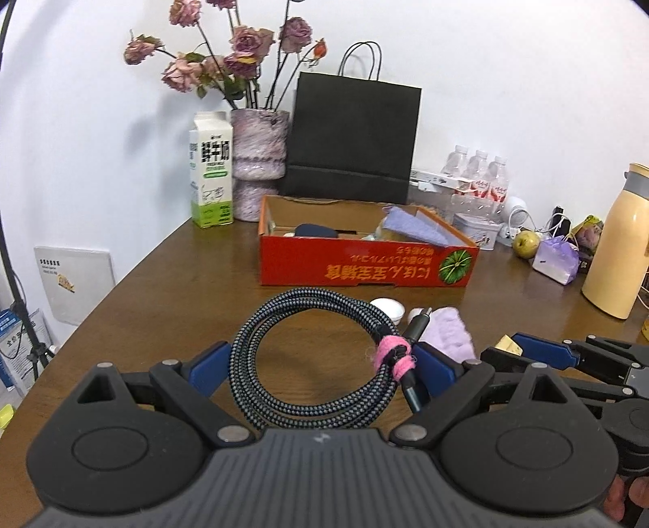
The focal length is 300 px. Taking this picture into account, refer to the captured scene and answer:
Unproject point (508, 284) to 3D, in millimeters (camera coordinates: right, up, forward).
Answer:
(341, -24, 483)

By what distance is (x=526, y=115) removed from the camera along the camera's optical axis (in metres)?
0.616

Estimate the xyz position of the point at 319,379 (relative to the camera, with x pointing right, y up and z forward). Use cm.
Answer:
(-0.3, -9.7, 25.9)

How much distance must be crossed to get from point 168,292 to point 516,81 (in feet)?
3.052

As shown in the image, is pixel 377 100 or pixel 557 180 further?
pixel 557 180

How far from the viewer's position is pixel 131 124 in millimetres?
615

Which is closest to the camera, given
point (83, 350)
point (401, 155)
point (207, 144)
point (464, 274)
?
point (83, 350)

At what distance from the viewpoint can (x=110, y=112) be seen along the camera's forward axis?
1.939ft

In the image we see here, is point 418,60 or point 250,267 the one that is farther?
point 418,60

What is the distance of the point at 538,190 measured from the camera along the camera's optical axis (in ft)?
2.330

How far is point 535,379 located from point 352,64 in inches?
28.46

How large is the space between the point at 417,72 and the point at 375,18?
0.172m

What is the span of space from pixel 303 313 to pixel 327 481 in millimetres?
305

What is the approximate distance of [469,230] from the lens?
615 mm

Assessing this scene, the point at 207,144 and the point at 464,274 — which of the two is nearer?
the point at 464,274

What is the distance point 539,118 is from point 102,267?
4.578 ft

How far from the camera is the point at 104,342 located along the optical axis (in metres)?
0.253

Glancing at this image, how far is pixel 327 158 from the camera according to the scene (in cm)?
58.1

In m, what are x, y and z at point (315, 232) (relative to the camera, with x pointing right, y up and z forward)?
(-0.012, 0.062, 0.486)

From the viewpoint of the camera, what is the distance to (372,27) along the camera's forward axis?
53.7cm

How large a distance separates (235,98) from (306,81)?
0.473 feet

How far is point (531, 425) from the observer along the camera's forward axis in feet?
0.169

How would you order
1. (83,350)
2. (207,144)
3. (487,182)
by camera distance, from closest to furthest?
1. (83,350)
2. (207,144)
3. (487,182)
